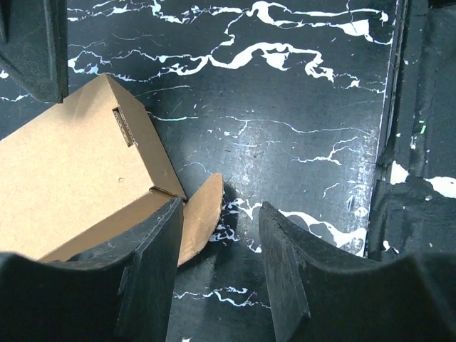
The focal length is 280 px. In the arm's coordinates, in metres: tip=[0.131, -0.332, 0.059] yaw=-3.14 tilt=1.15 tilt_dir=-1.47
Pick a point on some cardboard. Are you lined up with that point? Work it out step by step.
Cardboard: pixel (86, 170)
Going straight down, the gripper lands at: (234, 217)
Error right in the image ≈ -0.082 m
Error up in the image ≈ 0.024 m
Image right, in the arm's axes = (cos(yaw), sin(yaw)) = (cos(-3.14), sin(-3.14)) = (-1.000, -0.002)
Image up, in the arm's axes = (-sin(yaw), cos(yaw)) = (0.002, -1.000)
Move = error right * image right + error up * image up = -0.082 * (-1.000, -0.002) + 0.024 * (0.002, -1.000) = (0.082, -0.024) m
Goal = tip + move = (0.131, -0.332) + (0.082, -0.024) = (0.213, -0.356) m
Distance to move = sqrt(0.082^2 + (-0.024)^2) = 0.085 m
Lined up (within 0.02 m)? 0.085 >= 0.02, so no
